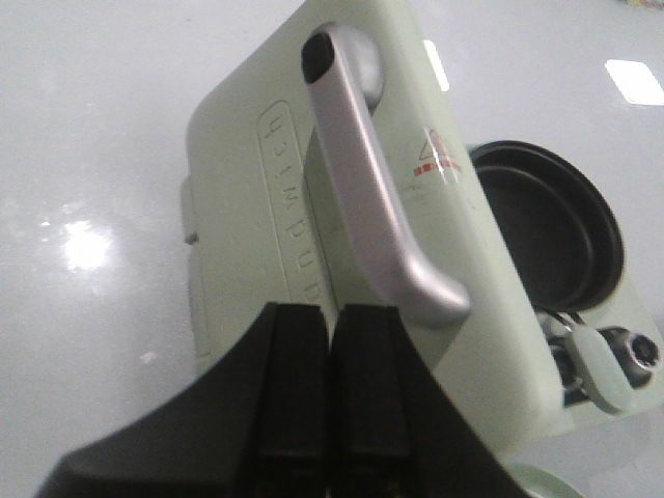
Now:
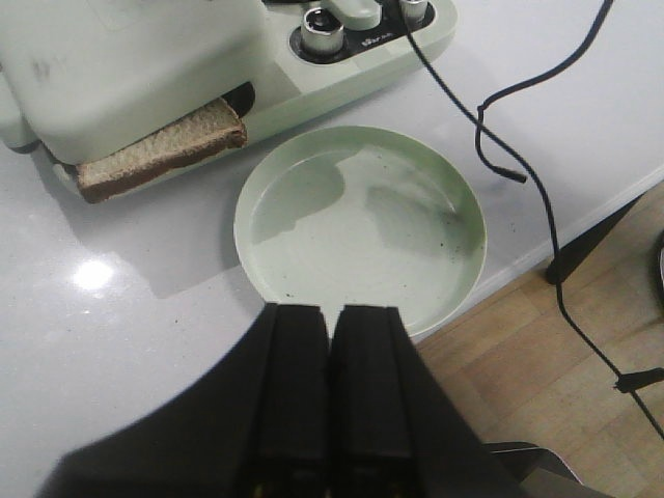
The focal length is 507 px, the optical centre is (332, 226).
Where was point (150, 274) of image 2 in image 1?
out of view
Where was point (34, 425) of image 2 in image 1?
out of view
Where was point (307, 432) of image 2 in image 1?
on the gripper
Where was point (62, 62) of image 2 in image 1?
hidden
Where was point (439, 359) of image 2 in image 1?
out of view
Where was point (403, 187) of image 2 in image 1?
out of view
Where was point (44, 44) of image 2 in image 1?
hidden
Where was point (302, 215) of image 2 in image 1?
out of view
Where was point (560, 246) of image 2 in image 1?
out of view
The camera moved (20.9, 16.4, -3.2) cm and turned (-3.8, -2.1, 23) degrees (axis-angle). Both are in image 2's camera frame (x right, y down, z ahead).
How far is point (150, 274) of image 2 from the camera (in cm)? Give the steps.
In image 1: out of view, so can't triangulate
Estimated depth ≈ 36.4 cm
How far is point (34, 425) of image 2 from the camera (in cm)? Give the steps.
In image 1: out of view, so can't triangulate
Estimated depth ≈ 30.8 cm
